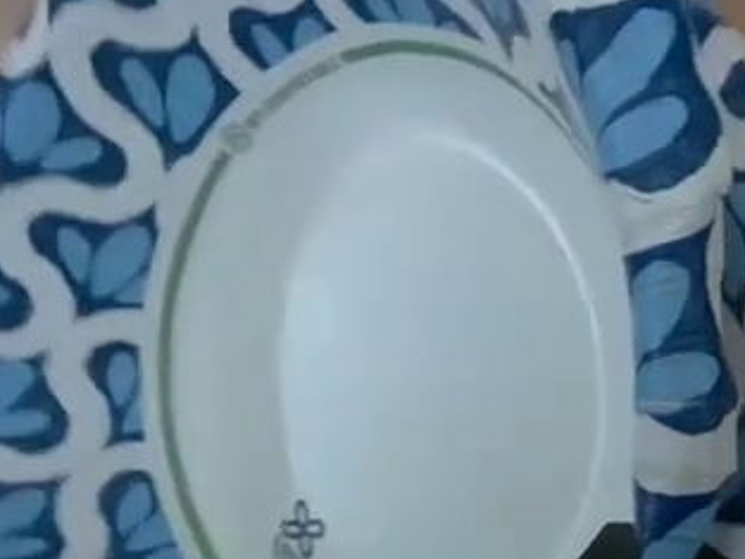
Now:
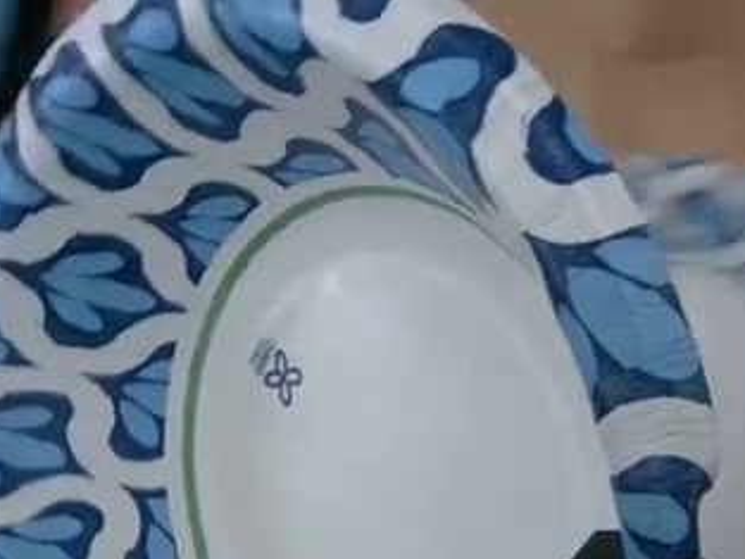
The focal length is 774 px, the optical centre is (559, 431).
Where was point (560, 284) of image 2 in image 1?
moved
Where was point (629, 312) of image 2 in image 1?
moved
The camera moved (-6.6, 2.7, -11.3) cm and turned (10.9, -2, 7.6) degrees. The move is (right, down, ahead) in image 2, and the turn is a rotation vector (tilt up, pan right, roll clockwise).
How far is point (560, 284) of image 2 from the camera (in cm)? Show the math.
Same point in image 1: it moved, so can't triangulate
Depth ≈ 8.9 cm
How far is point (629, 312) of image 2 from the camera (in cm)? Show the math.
Same point in image 1: it moved, so can't triangulate
Depth ≈ 8.8 cm
